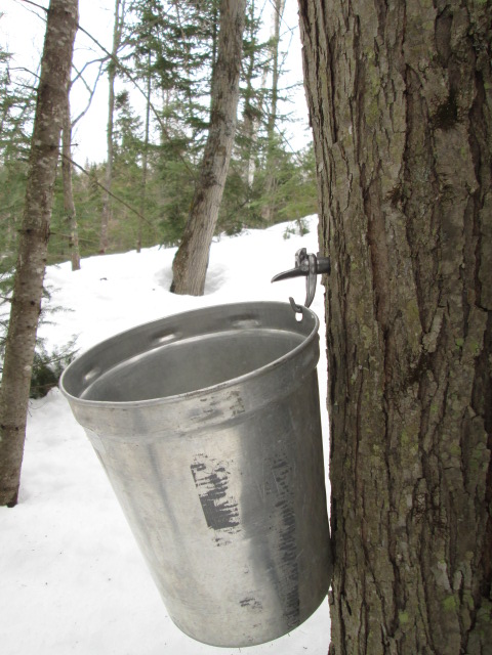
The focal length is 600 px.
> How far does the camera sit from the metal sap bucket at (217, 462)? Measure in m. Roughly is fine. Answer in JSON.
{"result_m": 0.56}
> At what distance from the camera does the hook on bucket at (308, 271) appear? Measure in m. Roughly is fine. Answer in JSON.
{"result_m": 0.64}
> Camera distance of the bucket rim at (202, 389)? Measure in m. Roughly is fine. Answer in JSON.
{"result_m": 0.52}
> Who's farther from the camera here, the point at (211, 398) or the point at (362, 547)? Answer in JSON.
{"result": "point at (362, 547)"}
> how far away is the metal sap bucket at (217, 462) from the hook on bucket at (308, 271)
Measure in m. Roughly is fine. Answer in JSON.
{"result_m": 0.22}
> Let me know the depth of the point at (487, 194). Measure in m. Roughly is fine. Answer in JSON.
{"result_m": 0.52}
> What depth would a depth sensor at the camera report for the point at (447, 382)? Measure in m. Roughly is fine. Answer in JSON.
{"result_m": 0.55}
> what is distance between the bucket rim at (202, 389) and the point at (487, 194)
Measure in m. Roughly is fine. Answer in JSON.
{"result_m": 0.29}
